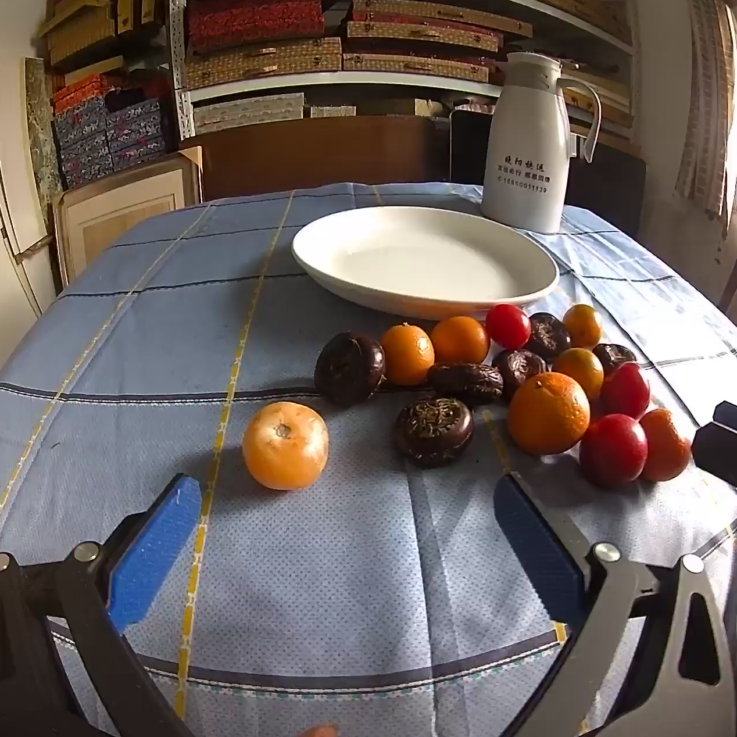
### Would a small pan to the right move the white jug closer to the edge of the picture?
no

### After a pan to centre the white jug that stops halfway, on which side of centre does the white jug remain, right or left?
right

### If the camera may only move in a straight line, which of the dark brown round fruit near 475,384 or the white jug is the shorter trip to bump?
the dark brown round fruit

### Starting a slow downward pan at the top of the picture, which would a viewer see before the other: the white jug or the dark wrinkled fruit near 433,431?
the white jug

